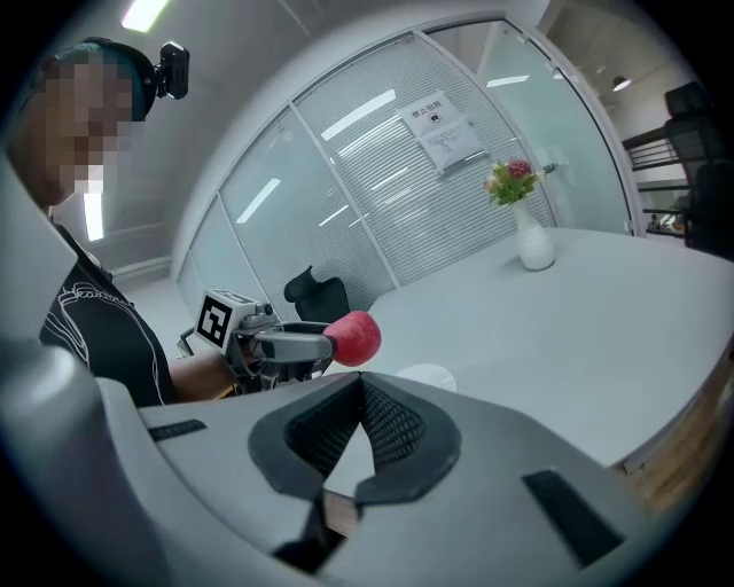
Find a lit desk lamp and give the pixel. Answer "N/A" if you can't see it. N/A
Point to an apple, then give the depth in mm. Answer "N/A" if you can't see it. (x=357, y=338), 201 mm
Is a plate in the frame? yes
